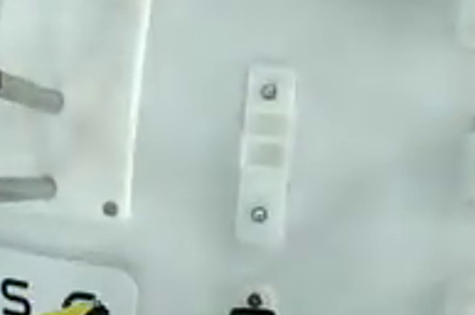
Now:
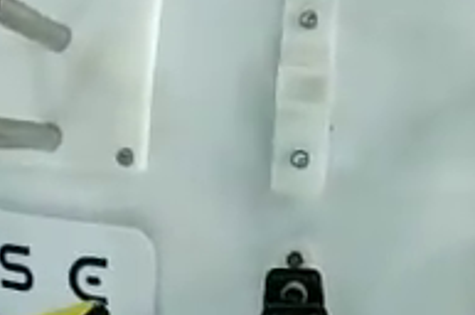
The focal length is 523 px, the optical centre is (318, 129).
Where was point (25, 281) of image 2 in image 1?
[24, 311]
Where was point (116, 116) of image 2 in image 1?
[103, 174]
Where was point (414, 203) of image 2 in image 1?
[362, 253]
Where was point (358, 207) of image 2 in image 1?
[311, 257]
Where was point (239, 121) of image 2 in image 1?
[209, 180]
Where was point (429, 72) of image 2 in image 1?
[377, 138]
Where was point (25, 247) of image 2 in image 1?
[24, 281]
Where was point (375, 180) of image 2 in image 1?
[327, 234]
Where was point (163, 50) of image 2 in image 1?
[144, 115]
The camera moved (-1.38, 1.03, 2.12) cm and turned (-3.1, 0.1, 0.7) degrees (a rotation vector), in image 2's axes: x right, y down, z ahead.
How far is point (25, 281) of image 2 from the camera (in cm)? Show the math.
Match in image 1: (24, 311)
Lens distortion: too large to triangulate
Depth by eye ≈ 14.2 cm
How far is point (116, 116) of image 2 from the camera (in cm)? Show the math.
Match in image 1: (103, 174)
Lens distortion: too large to triangulate
Depth by eye ≈ 14.3 cm
